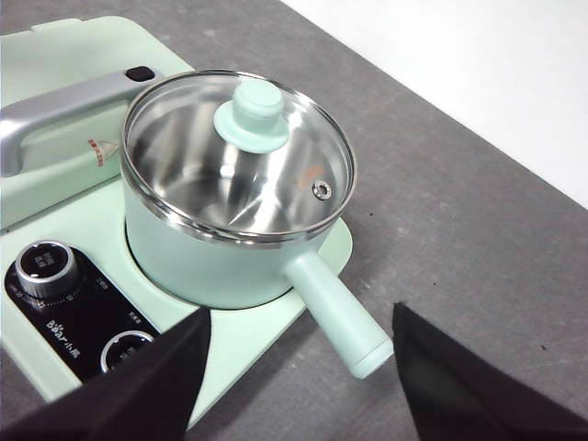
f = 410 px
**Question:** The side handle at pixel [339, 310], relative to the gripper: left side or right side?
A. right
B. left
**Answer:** A

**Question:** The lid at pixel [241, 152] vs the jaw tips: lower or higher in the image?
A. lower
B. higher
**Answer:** B

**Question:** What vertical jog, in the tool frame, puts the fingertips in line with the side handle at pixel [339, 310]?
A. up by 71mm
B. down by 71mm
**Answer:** B

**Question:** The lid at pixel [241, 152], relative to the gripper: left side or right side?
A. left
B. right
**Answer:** A

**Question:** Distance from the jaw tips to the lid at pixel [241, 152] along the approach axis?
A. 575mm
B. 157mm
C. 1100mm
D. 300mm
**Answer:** B

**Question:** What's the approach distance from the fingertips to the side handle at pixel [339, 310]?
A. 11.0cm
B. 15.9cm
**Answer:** A

